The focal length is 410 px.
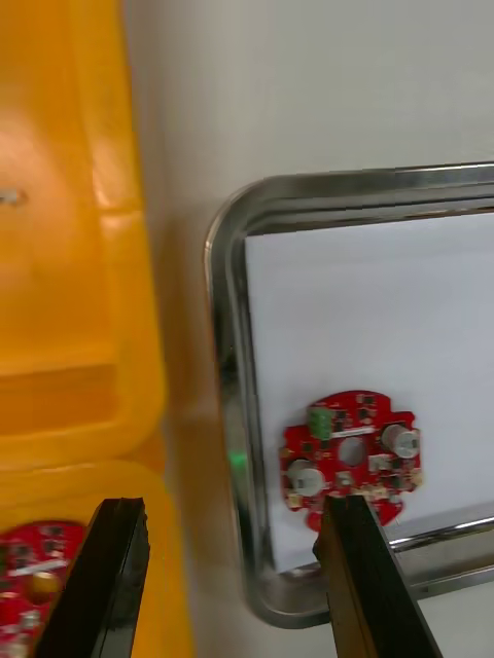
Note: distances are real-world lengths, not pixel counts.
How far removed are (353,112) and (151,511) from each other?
0.726 ft

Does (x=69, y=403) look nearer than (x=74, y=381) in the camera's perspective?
Yes

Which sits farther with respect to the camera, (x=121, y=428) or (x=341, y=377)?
(x=341, y=377)

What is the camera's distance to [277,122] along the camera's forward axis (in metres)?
0.211

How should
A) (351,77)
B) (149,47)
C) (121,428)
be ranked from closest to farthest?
(121,428) < (149,47) < (351,77)

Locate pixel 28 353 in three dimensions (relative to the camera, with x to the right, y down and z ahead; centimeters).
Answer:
(-10.8, 1.8, 20.8)

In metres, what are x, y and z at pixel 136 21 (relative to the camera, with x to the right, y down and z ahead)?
(-0.048, -0.142, 0.191)

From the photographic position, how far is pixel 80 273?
0.673 feet

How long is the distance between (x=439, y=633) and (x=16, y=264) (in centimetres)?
38.8

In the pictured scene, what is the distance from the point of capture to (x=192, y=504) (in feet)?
0.794

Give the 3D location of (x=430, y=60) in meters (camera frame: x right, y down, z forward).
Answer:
(0.107, -0.143, 0.221)

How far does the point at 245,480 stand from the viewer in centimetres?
21.3

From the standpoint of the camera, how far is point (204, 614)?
258 millimetres

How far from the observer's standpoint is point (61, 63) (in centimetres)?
18.5

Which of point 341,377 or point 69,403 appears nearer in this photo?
point 69,403

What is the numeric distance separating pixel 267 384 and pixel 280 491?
2.69 inches

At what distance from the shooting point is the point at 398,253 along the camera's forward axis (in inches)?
9.25

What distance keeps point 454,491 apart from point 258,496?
0.142m

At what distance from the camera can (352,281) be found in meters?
0.233

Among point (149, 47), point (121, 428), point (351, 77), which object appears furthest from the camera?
point (351, 77)

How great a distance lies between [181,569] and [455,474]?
198 mm

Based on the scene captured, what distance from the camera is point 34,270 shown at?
201mm
